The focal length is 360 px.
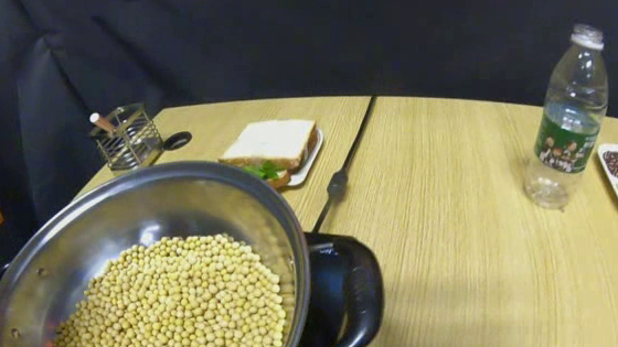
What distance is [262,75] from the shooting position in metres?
0.576

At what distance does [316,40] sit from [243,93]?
15.9cm

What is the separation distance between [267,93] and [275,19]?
5.62 inches

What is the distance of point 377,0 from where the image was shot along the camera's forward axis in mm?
477

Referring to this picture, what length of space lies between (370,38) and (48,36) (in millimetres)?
616

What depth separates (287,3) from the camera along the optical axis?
50.0 centimetres

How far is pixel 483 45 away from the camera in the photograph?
48.3cm

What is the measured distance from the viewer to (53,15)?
1.738ft

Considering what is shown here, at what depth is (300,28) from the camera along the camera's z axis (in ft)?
1.712

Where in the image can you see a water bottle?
(568, 118)

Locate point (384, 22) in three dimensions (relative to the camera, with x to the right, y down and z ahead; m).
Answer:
(0.113, -0.261, 0.497)

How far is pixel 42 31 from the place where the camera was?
21.54 inches

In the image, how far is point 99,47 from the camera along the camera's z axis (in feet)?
1.852

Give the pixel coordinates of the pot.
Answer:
(118, 228)

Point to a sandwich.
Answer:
(273,144)

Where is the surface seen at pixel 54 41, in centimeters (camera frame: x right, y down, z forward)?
(-49.3, -34.1, 56.0)

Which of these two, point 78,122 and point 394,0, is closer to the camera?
point 394,0

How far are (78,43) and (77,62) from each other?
45 mm

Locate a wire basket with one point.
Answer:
(126,137)

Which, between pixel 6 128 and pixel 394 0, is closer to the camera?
pixel 394 0
